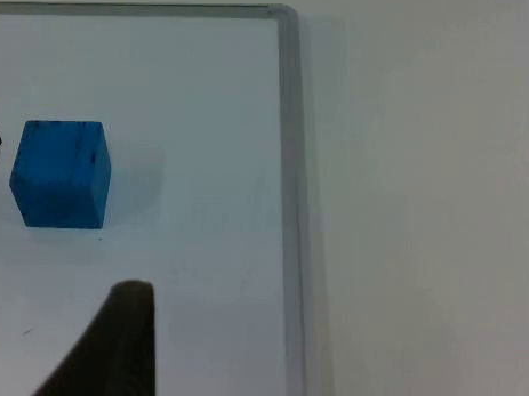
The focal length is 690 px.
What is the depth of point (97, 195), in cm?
43.0
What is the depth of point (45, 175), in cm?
41.2
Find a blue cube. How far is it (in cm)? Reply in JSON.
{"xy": [62, 170], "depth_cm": 41.4}
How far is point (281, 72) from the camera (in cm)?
53.1
